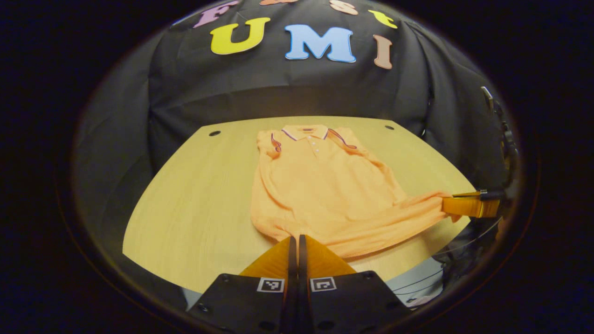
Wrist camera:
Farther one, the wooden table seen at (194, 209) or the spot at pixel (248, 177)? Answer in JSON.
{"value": "spot at pixel (248, 177)"}
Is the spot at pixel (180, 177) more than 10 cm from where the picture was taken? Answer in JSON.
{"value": true}
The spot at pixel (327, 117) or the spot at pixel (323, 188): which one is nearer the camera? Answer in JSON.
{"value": "spot at pixel (323, 188)"}
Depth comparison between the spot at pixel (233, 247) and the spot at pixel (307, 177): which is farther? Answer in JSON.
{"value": "spot at pixel (307, 177)"}
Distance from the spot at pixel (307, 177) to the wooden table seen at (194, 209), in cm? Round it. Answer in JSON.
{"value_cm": 28}
